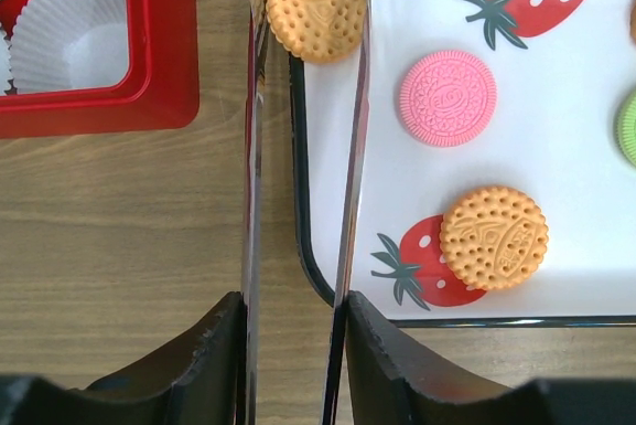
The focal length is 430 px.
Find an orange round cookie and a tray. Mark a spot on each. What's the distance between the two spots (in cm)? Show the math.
Orange round cookie: pixel (495, 229), depth: about 19.6 cm
Tray: pixel (549, 146), depth: about 20.2 cm
Offset across the image: about 4.8 cm
Depth offset = 20.2 - 19.6 = 0.6 cm
Straight-line distance = sqrt(offset across the image^2 + depth offset^2) = sqrt(4.8^2 + 0.6^2) = 4.8 cm
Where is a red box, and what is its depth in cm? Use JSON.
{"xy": [157, 96], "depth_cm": 18.9}
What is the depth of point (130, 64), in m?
0.168
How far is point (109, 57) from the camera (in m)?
0.225
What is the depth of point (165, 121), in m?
0.216
